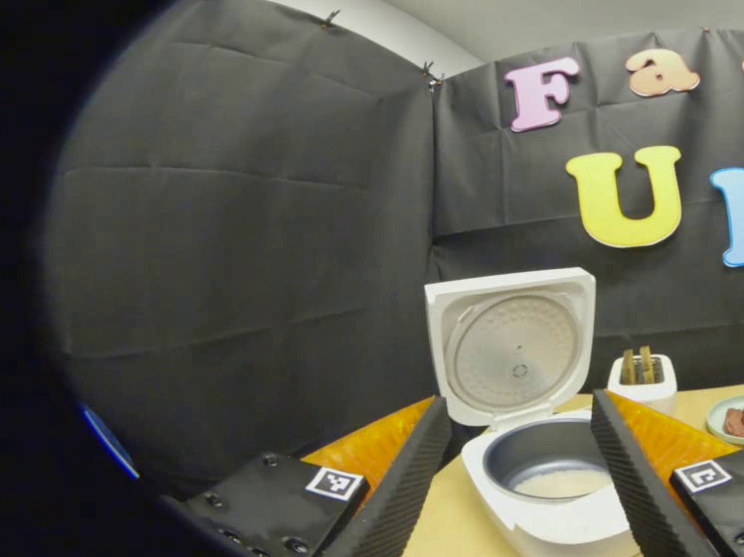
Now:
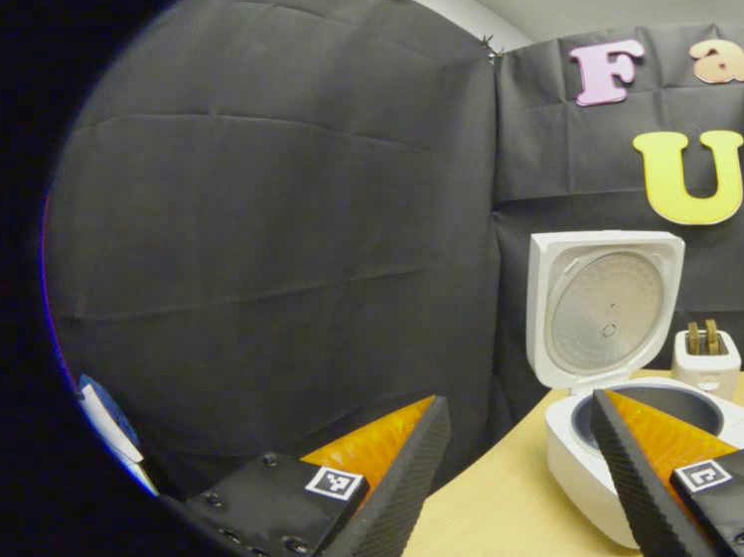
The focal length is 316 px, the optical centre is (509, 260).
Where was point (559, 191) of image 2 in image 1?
[495, 220]
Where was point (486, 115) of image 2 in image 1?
[423, 146]
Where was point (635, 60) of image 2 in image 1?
[569, 78]
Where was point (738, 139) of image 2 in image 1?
[675, 153]
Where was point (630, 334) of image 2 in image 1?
[545, 371]
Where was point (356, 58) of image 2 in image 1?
[289, 99]
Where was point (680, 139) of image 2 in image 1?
[614, 159]
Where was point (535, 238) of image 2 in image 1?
[427, 289]
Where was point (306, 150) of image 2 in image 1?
[243, 198]
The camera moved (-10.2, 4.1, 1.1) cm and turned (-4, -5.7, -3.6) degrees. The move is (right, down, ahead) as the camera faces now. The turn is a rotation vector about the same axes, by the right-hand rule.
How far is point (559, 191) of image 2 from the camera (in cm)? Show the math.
Same point in image 1: (495, 220)
Lens distortion: too large to triangulate
Depth ≈ 104.6 cm
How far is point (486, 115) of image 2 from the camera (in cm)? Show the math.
Same point in image 1: (423, 146)
Lens distortion: too large to triangulate
Depth ≈ 116.0 cm
